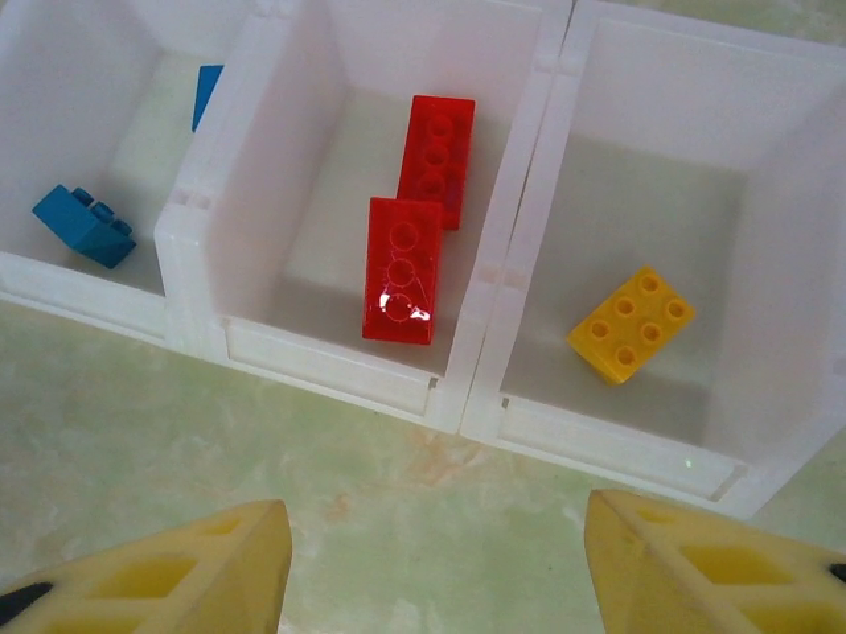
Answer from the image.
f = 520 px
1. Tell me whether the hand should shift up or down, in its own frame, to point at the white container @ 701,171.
Move up.
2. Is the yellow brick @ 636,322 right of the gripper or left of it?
Going by the photo, right.
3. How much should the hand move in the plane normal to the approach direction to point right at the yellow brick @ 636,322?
It's 0.092 m to the right and 0.027 m down.
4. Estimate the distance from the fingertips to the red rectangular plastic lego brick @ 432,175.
That's about 0.191 m.
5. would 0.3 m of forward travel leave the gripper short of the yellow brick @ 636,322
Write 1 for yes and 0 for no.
0
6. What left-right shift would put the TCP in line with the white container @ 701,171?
Roughly 0.142 m to the right.
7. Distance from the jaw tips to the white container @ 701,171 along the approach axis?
0.206 m or so.
